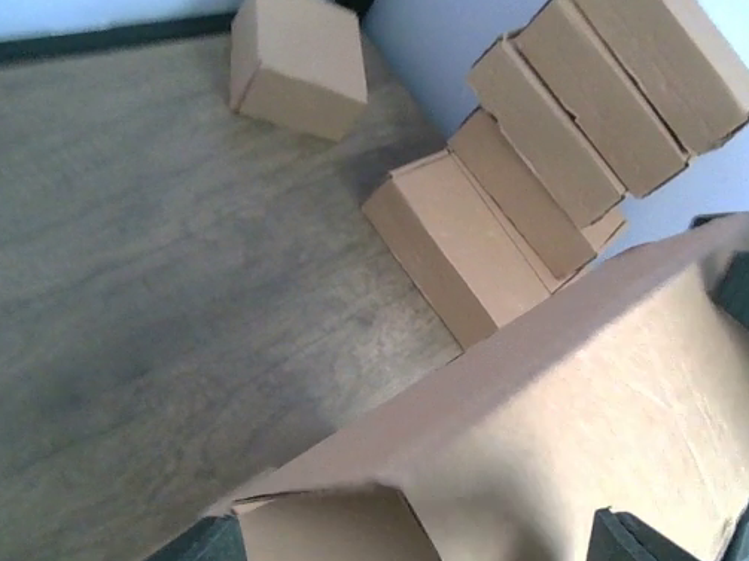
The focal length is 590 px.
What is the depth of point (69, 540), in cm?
32.8
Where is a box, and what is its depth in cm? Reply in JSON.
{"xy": [297, 66], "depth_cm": 49.5}
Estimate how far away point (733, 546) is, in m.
0.667
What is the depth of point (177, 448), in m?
0.380
